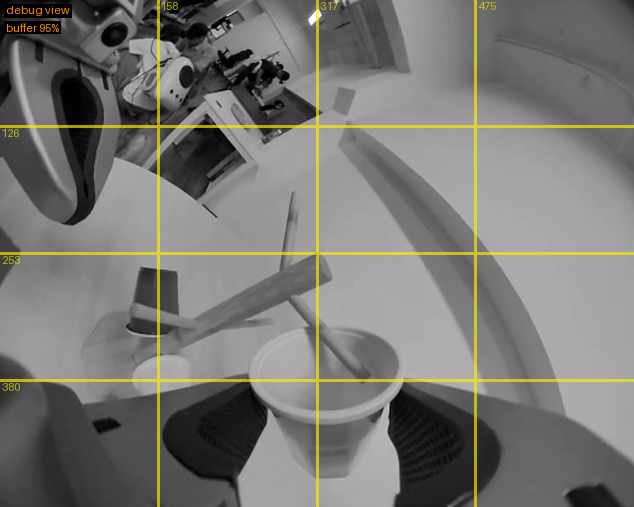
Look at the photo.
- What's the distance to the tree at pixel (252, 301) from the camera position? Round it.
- 12 cm
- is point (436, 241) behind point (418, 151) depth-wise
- No
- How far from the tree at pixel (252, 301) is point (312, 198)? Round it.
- 111 cm
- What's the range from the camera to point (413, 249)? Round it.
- 71 cm
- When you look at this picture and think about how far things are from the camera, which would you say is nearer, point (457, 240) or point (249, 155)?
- Point (457, 240)
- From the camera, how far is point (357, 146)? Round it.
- 130 cm
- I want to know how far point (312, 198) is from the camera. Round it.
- 117 cm
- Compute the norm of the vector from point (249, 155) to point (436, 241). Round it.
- 127 cm
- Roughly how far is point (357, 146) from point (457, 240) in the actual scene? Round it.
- 104 cm
